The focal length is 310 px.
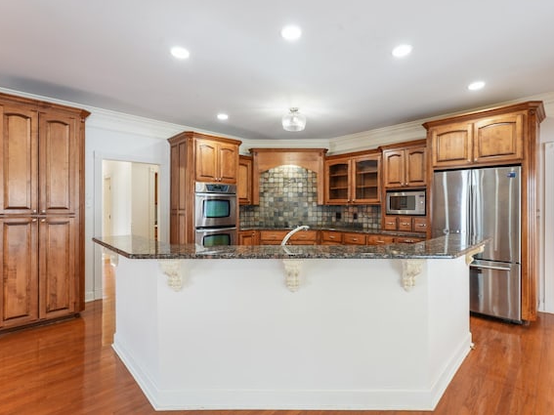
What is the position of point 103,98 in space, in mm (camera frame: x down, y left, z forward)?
(-1285, 2032, 3682)

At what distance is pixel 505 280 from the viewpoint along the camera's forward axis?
10.6 ft

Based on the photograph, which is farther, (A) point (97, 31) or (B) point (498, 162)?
(B) point (498, 162)

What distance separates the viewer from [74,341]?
117 inches

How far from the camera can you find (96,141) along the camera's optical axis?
414cm

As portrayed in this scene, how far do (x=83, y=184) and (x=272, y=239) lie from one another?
2805mm

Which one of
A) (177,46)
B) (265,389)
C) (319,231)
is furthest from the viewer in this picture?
(319,231)

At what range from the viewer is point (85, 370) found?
7.99 ft

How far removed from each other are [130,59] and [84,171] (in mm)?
1637

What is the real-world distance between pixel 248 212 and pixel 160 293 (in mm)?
3832

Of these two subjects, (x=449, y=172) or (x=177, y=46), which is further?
(x=449, y=172)

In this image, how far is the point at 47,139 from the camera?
3341mm

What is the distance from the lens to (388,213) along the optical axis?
14.8 ft

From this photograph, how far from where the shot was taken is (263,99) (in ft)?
11.9

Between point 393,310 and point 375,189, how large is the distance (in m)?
3.27

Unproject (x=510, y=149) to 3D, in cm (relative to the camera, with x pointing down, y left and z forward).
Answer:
(-62, -250, 316)

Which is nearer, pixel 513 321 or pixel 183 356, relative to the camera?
pixel 183 356

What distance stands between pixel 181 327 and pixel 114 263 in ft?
3.65

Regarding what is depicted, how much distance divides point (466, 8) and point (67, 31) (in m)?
2.75

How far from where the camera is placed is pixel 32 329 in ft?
10.8

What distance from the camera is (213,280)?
197 centimetres

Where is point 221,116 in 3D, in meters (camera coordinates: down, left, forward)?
(-1.29, 0.78, 4.38)

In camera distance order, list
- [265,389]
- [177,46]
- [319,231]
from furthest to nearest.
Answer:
[319,231]
[177,46]
[265,389]
